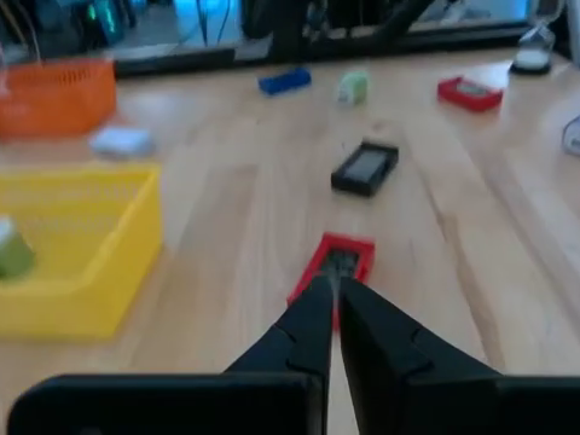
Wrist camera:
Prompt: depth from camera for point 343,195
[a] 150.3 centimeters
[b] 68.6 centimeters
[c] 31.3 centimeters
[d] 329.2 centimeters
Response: c

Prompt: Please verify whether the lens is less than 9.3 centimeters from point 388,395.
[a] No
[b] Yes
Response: b

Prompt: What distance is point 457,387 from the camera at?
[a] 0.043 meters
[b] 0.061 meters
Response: a

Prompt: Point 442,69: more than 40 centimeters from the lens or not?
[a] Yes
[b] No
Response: a

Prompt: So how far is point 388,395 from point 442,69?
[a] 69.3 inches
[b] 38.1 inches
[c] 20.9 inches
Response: c

